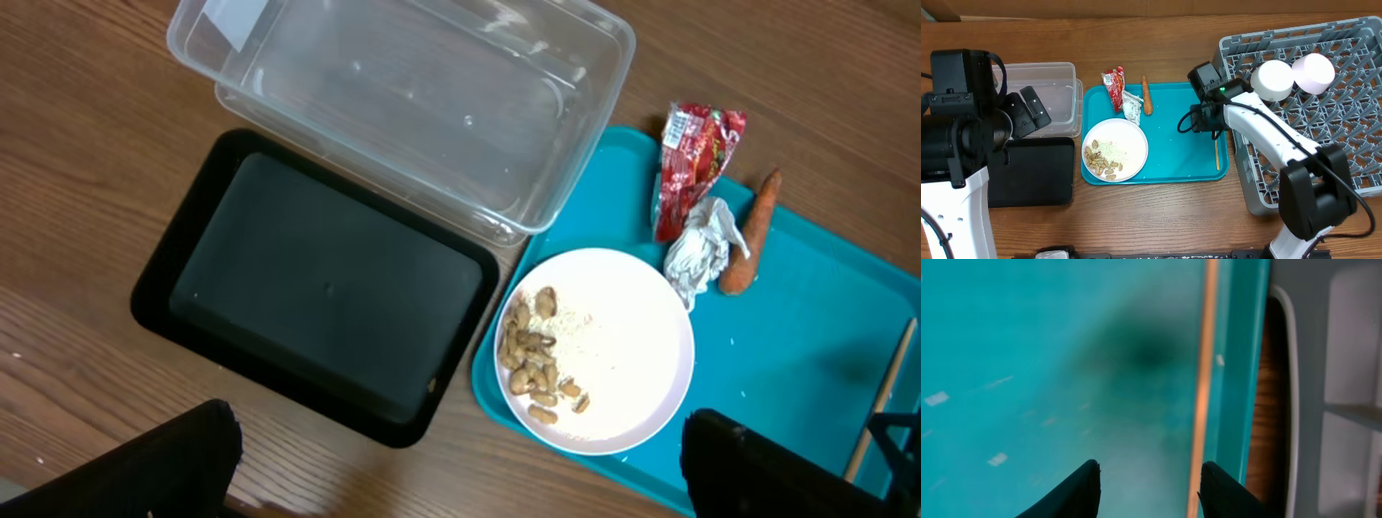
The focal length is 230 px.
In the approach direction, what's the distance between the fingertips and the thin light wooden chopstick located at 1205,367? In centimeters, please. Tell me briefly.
6.2 cm ahead.

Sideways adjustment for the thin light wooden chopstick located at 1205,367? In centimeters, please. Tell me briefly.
From here, 3.3 cm to the right.

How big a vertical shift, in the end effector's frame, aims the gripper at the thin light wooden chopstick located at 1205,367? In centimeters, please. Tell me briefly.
Around 2.4 cm up, I think.

